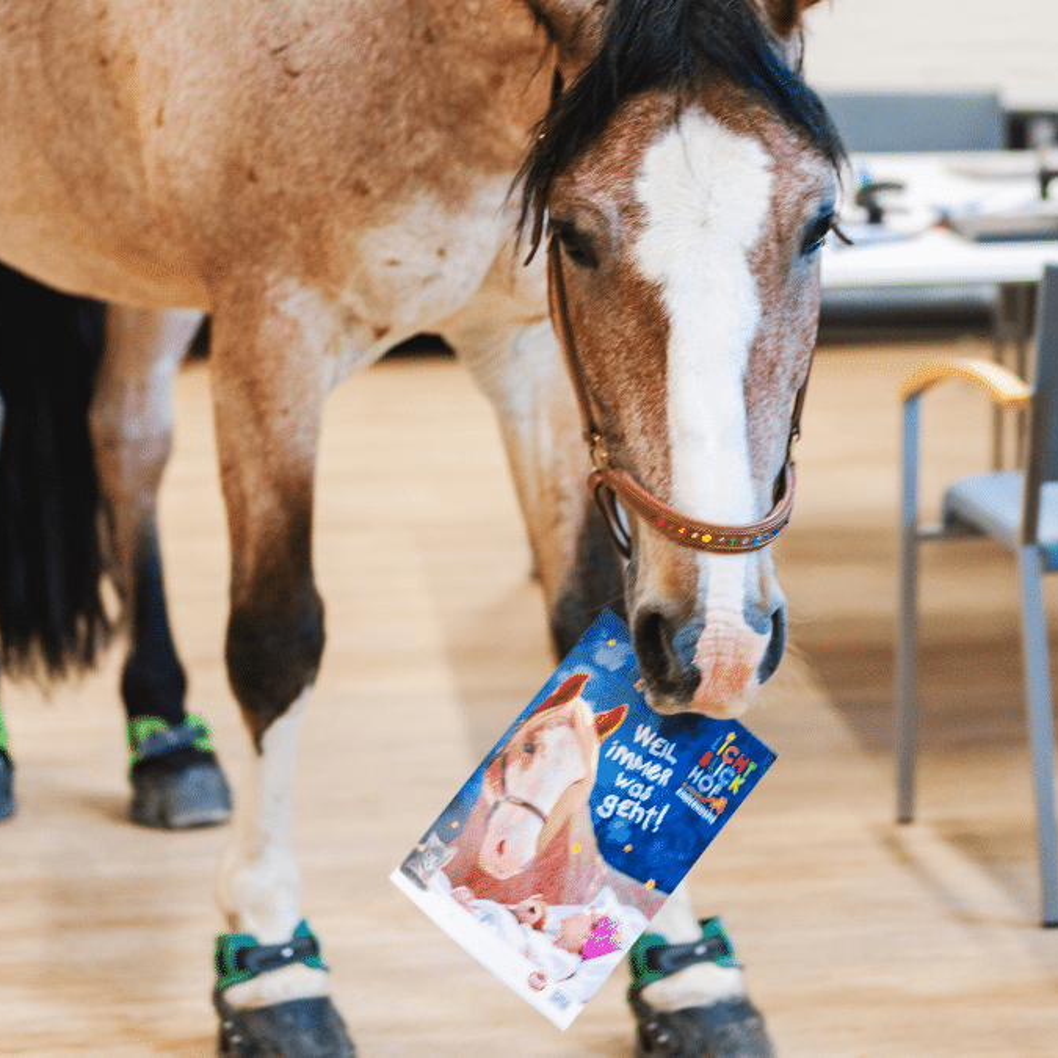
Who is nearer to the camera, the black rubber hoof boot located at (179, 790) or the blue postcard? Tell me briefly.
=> It's the blue postcard.
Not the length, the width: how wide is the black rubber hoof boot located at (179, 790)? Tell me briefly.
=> 0.12 m or so.
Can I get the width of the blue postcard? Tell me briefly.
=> roughly 0.20 m
